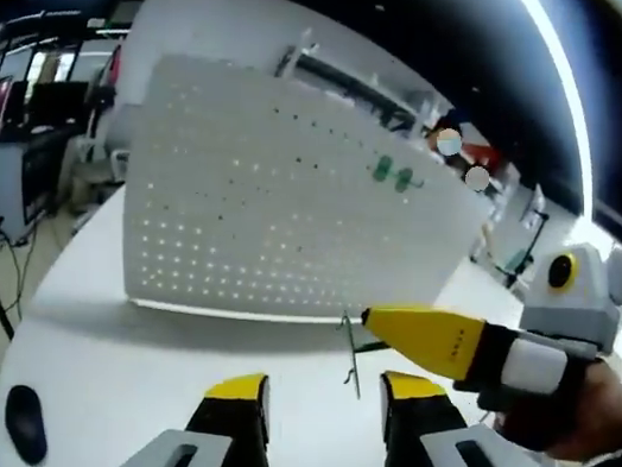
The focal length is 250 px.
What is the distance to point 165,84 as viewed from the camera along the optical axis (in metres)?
0.221

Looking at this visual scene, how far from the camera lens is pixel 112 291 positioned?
1.078 feet

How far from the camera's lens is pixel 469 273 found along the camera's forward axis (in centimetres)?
136.7

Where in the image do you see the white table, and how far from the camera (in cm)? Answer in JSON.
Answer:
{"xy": [116, 358], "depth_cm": 23.6}

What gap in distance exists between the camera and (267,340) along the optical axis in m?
0.394

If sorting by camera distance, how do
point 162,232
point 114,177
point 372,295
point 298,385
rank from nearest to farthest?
1. point 162,232
2. point 298,385
3. point 372,295
4. point 114,177

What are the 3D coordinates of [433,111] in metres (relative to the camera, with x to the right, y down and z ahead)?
(1.406, -1.470, 2.461)

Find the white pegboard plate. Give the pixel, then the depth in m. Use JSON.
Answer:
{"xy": [271, 203], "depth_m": 0.341}

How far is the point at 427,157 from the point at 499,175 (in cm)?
470.5

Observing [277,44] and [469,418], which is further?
[277,44]

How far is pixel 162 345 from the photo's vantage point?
29.6 cm

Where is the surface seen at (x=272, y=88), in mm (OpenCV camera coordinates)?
(-48, -176, 268)

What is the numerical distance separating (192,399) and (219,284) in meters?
0.182

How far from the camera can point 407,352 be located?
0.266 feet

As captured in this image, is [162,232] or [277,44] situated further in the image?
[277,44]

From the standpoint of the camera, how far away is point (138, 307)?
33.2 centimetres

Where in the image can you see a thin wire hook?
[351,352]

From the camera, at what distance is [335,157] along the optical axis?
337 mm

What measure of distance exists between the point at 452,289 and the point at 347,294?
76.5 cm

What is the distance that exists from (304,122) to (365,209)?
0.169 m
